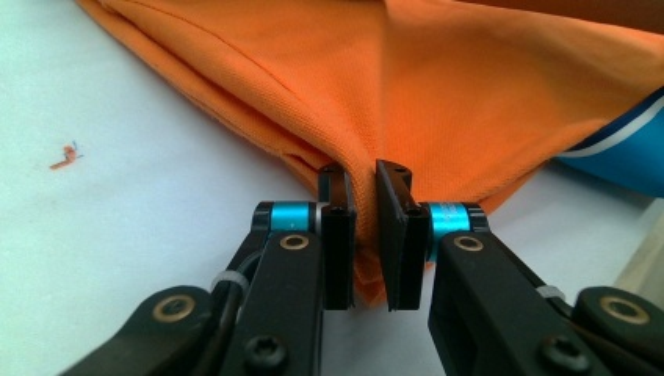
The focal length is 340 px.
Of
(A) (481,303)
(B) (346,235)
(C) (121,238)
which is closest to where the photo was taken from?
(A) (481,303)

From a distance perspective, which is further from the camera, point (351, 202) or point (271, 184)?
point (271, 184)

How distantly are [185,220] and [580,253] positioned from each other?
14.4cm

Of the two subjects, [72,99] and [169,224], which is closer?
[169,224]

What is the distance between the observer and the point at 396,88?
0.489 feet

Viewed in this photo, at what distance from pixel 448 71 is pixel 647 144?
0.080 m

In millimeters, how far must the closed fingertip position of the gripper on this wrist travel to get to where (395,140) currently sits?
33

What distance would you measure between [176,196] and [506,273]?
0.100 metres

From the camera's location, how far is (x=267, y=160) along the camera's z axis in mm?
119

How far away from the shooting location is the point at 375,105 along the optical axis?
0.127 m

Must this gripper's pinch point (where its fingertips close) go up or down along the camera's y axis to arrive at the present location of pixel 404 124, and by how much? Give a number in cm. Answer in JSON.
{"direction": "up", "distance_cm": 3.2}

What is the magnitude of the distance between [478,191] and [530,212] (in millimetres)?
32

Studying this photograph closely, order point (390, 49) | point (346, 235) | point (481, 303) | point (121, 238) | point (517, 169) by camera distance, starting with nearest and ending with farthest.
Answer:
point (481, 303)
point (346, 235)
point (121, 238)
point (517, 169)
point (390, 49)

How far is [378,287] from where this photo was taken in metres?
0.094

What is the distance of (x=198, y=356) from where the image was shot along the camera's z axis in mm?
51

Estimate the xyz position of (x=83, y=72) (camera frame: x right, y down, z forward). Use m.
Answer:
(-0.109, -0.050, 0.149)

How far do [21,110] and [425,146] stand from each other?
0.155 metres

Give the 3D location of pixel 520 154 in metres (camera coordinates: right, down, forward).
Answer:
(0.073, -0.012, 0.129)

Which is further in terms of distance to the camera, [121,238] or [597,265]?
[597,265]

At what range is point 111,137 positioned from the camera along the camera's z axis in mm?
127

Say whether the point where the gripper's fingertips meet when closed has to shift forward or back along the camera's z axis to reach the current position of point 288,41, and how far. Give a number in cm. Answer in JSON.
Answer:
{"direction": "forward", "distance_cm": 3.2}

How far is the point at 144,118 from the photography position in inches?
5.34

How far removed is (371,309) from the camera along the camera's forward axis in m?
0.091

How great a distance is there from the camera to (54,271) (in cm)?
9.3

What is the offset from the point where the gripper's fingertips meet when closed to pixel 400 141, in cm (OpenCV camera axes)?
(1.6, -2.4, 1.7)

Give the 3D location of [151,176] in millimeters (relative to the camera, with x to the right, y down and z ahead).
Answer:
(-63, -4, 118)

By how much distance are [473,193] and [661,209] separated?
10.6 cm
